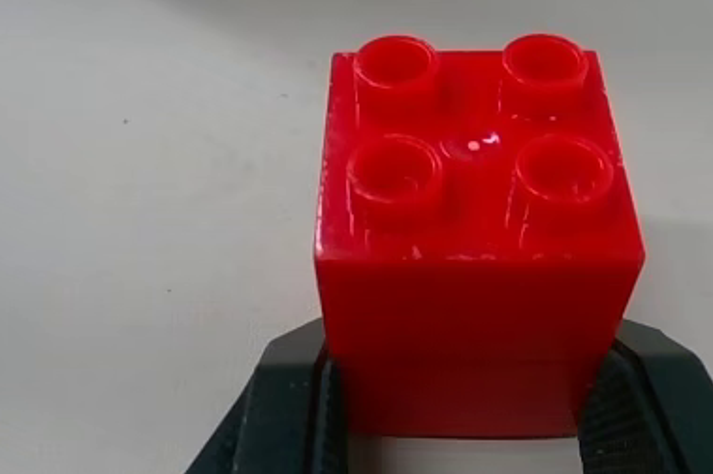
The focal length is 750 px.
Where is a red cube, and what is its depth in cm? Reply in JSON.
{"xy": [478, 245], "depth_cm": 7.0}
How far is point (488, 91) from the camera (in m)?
0.083
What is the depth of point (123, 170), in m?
0.119
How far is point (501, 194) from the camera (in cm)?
7.4
